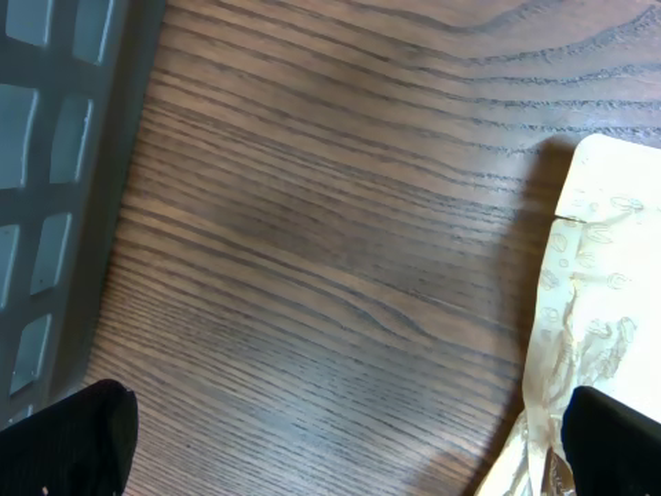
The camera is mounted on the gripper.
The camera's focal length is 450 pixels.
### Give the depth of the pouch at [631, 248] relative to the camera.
~12.4 cm

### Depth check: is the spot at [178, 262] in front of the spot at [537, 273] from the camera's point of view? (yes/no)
no

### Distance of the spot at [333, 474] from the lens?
~19.5 cm

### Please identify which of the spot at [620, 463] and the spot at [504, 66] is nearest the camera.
the spot at [620, 463]

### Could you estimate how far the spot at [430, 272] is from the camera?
~17.2 cm

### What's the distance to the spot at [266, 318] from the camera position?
~18.9 cm

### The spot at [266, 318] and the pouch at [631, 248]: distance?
~13.3 cm

